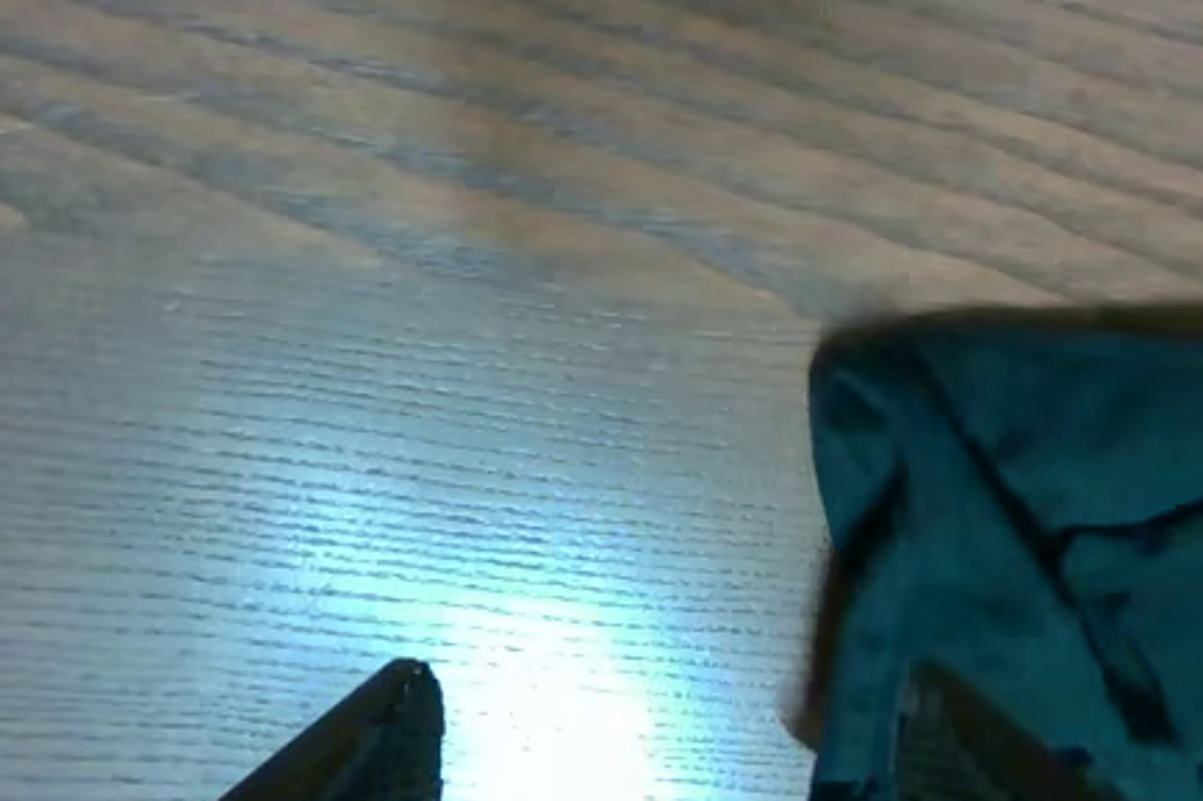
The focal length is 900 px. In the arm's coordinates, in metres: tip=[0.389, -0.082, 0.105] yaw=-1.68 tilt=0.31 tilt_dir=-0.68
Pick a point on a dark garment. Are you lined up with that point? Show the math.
Dark garment: pixel (1187, 533)
Going straight down, the gripper lands at: (558, 434)
Offset right in the image ≈ 0.164 m
Offset up in the image ≈ -0.031 m
Image right, in the arm's axes = (cos(yaw), sin(yaw)) = (cos(-1.68), sin(-1.68)) = (-0.109, -0.994)
Image up, in the arm's axes = (-sin(yaw), cos(yaw)) = (0.994, -0.109)
Move = offset right * image right + offset up * image up = 0.164 * (-0.109, -0.994) + (-0.031) * (0.994, -0.109) = (-0.049, -0.160) m
Target = tip + move = (0.389, -0.082) + (-0.049, -0.160) = (0.340, -0.242) m
Length of the move = sqrt((-0.049)^2 + (-0.160)^2) = 0.167 m
Lined up (within 0.02 m)? 0.167 >= 0.02, so no
